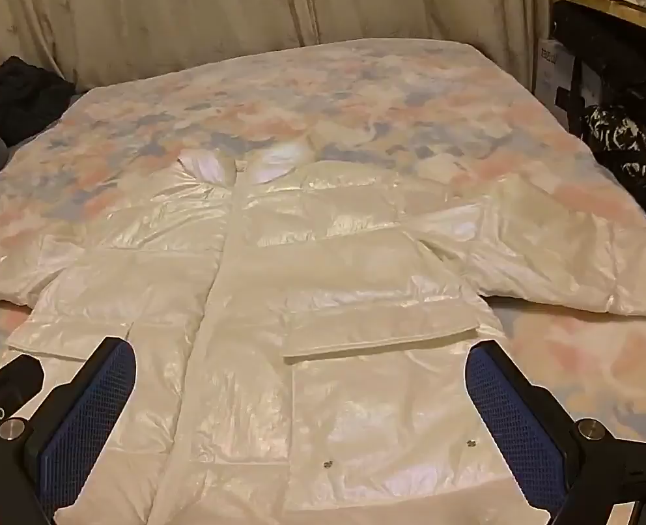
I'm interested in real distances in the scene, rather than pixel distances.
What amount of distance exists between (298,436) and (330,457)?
0.033 m

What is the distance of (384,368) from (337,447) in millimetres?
84

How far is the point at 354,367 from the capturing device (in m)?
0.352

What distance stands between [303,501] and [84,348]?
10.72 inches

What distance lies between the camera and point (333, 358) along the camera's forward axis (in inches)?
14.17

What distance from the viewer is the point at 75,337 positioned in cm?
37.8

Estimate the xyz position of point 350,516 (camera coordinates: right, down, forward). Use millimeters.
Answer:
(24, 190, 255)

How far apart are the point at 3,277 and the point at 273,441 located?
0.481m

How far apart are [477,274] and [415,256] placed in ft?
0.241

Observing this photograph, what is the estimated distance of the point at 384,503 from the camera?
260mm

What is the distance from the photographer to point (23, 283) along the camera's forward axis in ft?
1.478

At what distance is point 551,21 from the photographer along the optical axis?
1.280 m

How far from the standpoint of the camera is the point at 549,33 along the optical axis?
1326 mm

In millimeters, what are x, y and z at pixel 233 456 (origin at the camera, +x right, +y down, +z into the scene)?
(-70, 161, 296)

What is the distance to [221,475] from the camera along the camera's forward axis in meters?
0.284

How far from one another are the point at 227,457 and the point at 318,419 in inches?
3.22

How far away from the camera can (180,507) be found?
25.9 cm

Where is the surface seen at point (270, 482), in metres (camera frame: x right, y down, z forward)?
(-0.038, 0.174, 0.280)
